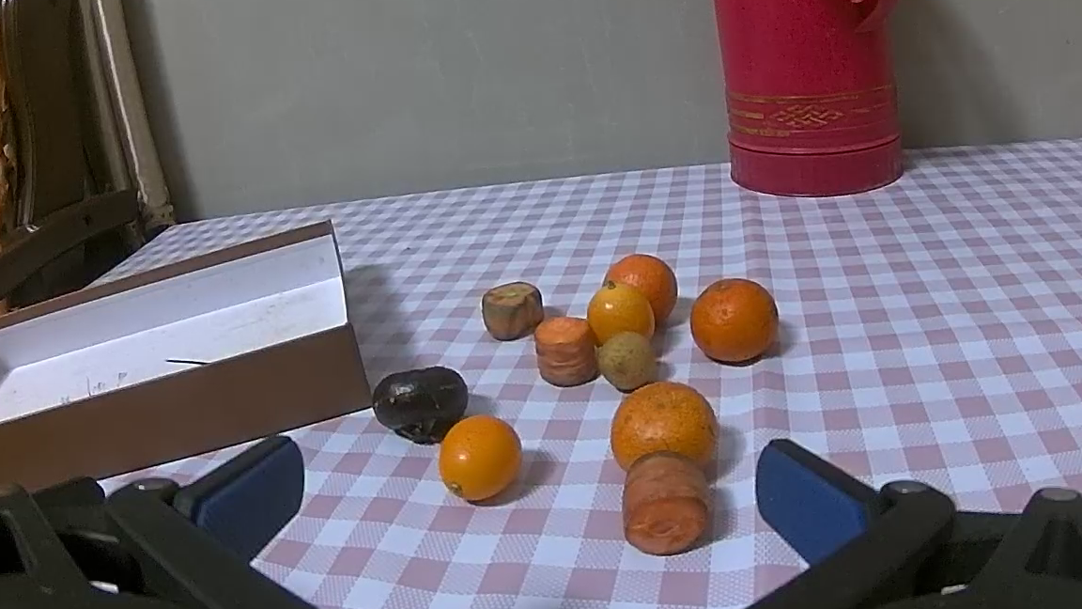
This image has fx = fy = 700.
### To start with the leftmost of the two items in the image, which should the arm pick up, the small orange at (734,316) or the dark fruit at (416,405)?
the dark fruit

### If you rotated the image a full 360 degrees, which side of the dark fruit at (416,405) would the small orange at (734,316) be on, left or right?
right

